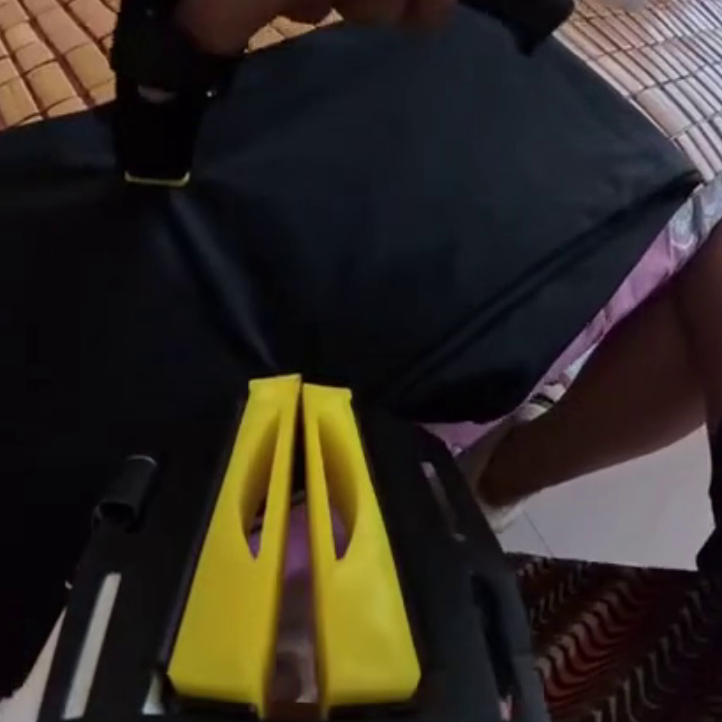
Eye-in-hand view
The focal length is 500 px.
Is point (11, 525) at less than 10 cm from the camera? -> no
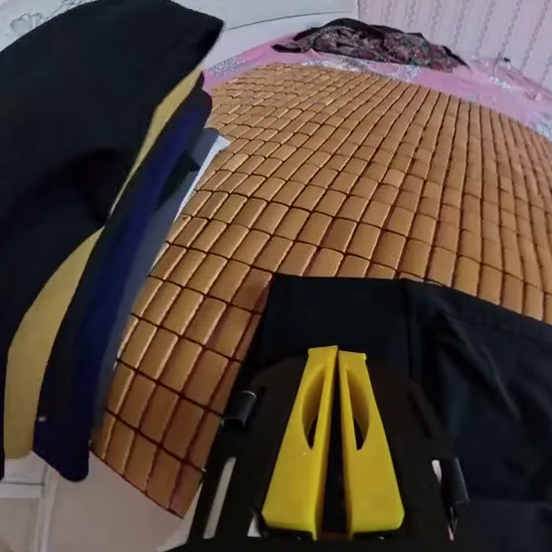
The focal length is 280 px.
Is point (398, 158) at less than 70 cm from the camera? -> yes
